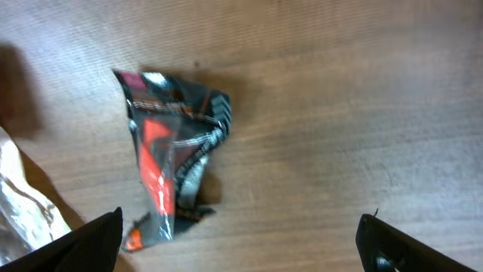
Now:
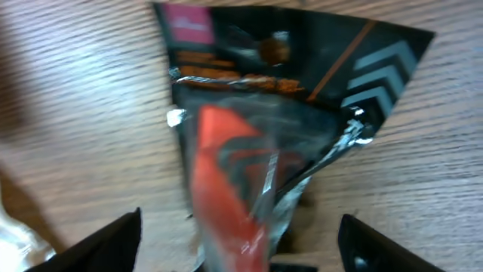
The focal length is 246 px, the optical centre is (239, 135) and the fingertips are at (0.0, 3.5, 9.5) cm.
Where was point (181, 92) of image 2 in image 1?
[133, 111]
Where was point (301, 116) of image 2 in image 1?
[192, 126]
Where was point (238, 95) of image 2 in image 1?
[161, 115]
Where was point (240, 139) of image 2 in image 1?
[161, 138]
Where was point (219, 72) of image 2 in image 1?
[151, 103]
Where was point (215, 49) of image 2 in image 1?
[148, 91]
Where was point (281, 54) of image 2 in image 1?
[180, 95]
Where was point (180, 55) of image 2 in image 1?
[131, 93]
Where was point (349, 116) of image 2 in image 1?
[212, 126]
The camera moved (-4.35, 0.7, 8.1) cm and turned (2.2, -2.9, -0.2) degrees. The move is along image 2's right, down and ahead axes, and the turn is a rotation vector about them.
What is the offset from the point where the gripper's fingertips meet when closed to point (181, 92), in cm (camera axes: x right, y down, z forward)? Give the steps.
Same point in image 1: (133, 111)
Lens distortion: small
Corrected for the turn = (133, 111) rotated by (-2.2, 2.9, 0.2) degrees = (148, 121)
Disparity in x = 148 − 181 = -33 px
Pixels from centre = 148 − 239 = -91 px
Depth = (focal length × move right − pixels from centre × move ahead) / disparity = (246 × (-4.35) − (-91) × 8.1) / (-33) = (-1070.1 − (-737.1)) / (-33) = -333 / (-33) = 10.1 cm
Right of the camera = (x − centre x) × depth / focal length = (181 − 239) × 10.1 / 246 = -2.4 cm
Down from the camera = (y − centre y) × depth / focal length = (92 − 135) × 10.1 / 246 = -1.8 cm
Offset = (right, down, depth) − fingertips = (-2.4, -1.8, 10.1) − (0.0, 3.5, 9.5) = (-2.4, -5.3, 0.6) cm
Is that point where the fingertips would close? no
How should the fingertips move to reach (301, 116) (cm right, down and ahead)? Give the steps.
Same point in image 1: (192, 126)
Lens distortion: small
Corrected for the turn = (192, 126) rotated by (-2.2, 2.9, 0.2) degrees = (205, 135)
Disparity in x = 205 − 301 = -96 px
Pixels from centre = 205 − 239 = -34 px
Depth = (focal length × move right − pixels from centre × move ahead) / disparity = (246 × (-4.35) − (-34) × 8.1) / (-96) = (-1070.1 − (-275.4)) / (-96) = -794.7 / (-96) = 8.3 cm
Right of the camera = (x − centre x) × depth / focal length = (301 − 239) × 8.3 / 246 = 2.1 cm
Down from the camera = (y − centre y) × depth / focal length = (116 − 135) × 8.3 / 246 = -0.6 cm
Offset = (right, down, depth) − fingertips = (2.1, -0.6, 8.3) − (0.0, 3.5, 9.5) = (2.1, -4.1, -1.2) cm
Is that point where the fingertips would close? no
